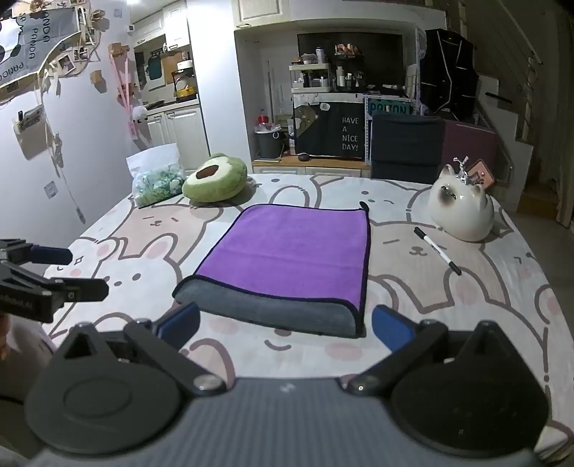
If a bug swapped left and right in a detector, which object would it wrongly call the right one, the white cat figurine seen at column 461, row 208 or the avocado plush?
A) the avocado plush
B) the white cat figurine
A
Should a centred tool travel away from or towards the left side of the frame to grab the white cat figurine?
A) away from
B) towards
A
